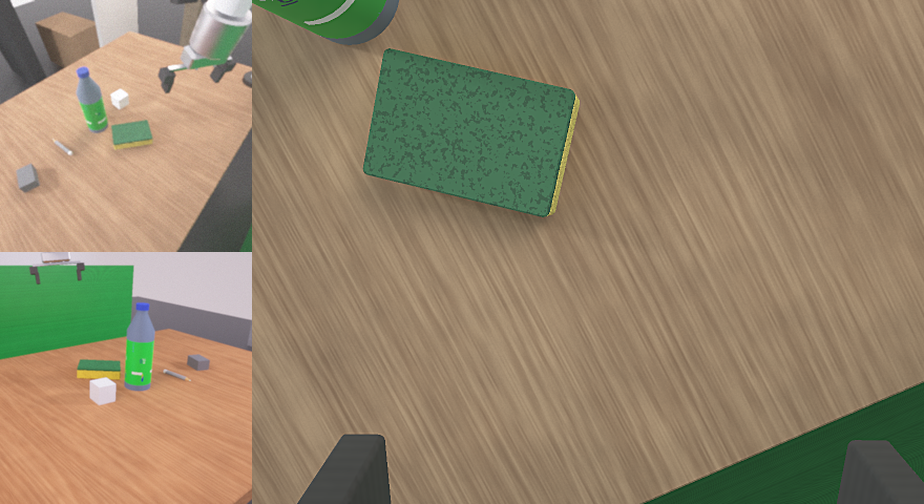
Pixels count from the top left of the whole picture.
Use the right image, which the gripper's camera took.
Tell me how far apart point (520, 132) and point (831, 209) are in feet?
0.617

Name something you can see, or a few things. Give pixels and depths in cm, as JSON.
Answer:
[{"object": "sponge", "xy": [471, 132], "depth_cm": 31.6}]

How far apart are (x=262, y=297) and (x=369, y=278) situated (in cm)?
7.7

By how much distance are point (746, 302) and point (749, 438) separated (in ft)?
0.289

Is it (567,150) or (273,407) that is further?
(273,407)

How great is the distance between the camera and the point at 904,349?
13.22 inches

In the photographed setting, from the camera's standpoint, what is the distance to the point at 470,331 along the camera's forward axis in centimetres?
35.9

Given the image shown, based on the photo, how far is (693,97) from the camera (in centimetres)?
33.1

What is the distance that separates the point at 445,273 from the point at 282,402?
0.481ft

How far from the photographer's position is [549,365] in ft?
1.171

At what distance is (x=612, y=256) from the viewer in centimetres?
34.6

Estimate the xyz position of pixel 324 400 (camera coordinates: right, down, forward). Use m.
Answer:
(-0.177, 0.100, 0.374)

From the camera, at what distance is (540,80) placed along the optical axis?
0.338 metres

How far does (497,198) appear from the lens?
319 millimetres

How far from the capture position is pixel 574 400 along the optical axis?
358mm

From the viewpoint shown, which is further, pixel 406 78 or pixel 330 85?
pixel 330 85

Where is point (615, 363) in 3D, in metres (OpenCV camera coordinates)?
(0.018, 0.071, 0.353)

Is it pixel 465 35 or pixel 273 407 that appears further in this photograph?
pixel 273 407
